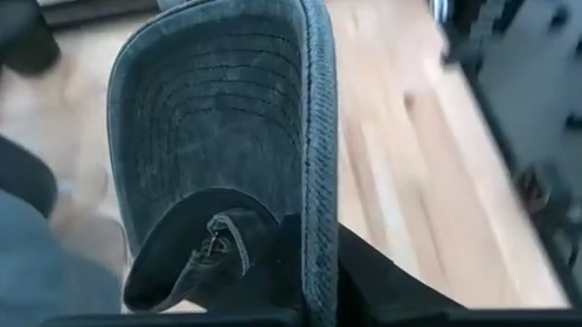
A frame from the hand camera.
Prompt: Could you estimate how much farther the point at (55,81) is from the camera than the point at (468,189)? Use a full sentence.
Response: The range offset of the point at (55,81) beyond the point at (468,189) is 0.121 m.

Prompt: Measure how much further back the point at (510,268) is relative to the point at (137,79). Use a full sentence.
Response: The point at (510,268) is more remote from the camera than the point at (137,79) by 0.274 m.

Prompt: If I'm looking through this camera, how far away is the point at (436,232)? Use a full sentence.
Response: The range from the camera to the point at (436,232) is 0.448 m.

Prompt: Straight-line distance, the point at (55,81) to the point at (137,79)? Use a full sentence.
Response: The direct distance between the point at (55,81) and the point at (137,79) works out to 0.552 m.

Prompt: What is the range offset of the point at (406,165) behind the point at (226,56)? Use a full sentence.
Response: Taking the point at (226,56) as the reference, the point at (406,165) is farther away by 0.349 m.

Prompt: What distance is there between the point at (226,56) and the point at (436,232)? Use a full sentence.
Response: The distance separating the point at (226,56) and the point at (436,232) is roughly 0.382 m.

